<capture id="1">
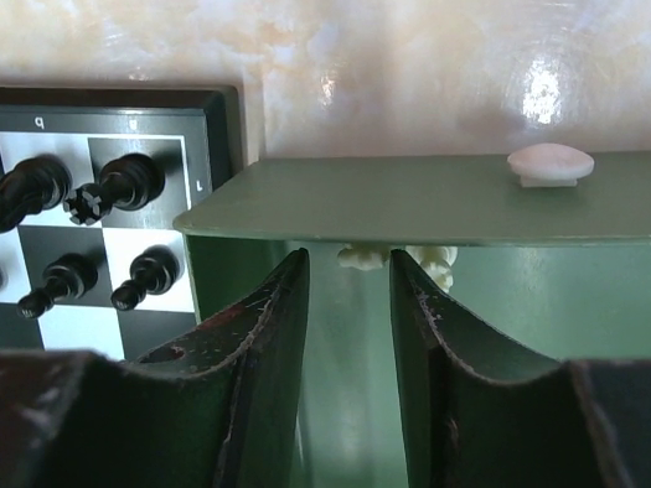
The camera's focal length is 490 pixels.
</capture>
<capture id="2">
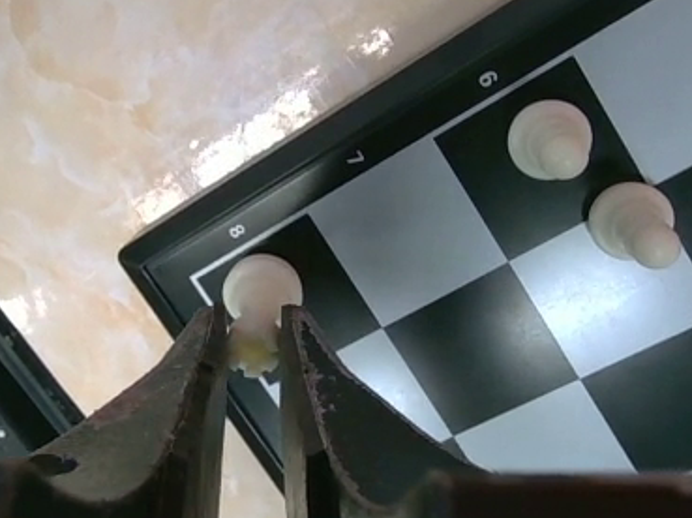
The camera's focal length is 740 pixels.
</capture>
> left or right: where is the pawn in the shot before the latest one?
left
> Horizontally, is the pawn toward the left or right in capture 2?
right
